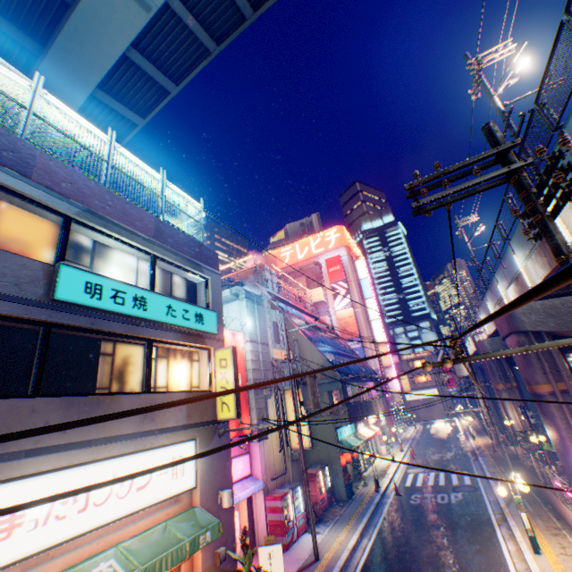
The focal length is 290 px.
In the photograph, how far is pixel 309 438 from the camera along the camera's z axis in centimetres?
1638

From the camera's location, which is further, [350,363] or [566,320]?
[566,320]

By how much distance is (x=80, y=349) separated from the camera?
24.6 feet

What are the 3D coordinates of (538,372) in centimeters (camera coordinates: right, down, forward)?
(1322, 452, 1498)

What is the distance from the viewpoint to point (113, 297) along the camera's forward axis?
7.93 meters

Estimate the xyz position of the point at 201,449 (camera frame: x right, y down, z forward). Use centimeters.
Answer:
(-270, 522, 916)

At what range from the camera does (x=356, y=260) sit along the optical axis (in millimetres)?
50688

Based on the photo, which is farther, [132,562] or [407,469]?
[407,469]

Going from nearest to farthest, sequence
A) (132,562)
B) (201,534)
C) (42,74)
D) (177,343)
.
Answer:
(132,562) → (201,534) → (177,343) → (42,74)

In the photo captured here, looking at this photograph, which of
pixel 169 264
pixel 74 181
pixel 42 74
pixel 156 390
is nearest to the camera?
pixel 74 181

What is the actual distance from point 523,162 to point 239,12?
1713cm

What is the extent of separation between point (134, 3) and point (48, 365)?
1554 cm

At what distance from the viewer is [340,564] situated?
1109 centimetres

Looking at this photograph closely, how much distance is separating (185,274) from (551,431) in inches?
797

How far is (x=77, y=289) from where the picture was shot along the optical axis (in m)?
7.14

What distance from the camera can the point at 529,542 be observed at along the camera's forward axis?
10.1m

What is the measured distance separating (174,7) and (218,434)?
19.4 meters

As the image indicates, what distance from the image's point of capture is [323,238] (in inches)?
1940

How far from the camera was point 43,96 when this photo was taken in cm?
802

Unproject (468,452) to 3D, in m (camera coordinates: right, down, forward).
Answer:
(16.59, 15.13, 25.95)

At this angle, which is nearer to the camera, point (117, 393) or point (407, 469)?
point (117, 393)

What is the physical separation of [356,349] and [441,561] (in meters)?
30.2

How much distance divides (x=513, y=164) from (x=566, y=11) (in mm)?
5188
